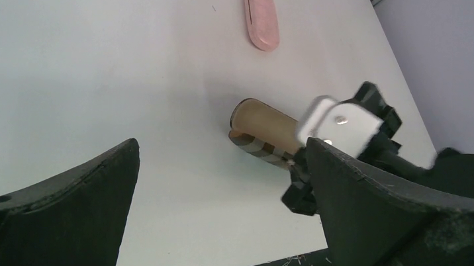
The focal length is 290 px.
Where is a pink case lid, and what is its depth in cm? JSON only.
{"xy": [262, 22], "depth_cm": 52.1}
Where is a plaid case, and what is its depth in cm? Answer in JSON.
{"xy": [258, 148], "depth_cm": 37.7}
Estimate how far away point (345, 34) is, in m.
0.738
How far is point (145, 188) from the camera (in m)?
0.334
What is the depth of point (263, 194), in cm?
41.1
